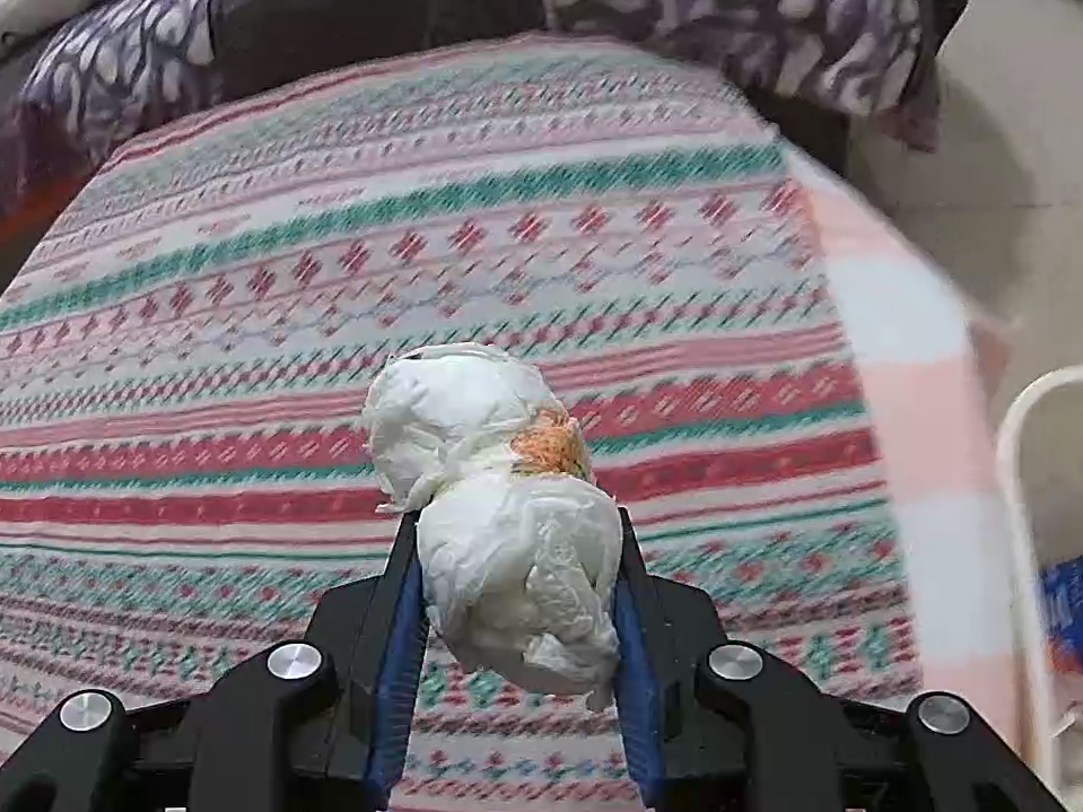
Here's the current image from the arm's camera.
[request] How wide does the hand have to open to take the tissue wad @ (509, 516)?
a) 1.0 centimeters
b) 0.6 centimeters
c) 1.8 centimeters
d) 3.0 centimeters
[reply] d
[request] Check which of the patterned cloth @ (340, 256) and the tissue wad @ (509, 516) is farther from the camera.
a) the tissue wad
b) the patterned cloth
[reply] b
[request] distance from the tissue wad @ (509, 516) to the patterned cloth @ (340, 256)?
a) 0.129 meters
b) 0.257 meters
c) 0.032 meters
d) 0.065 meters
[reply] b
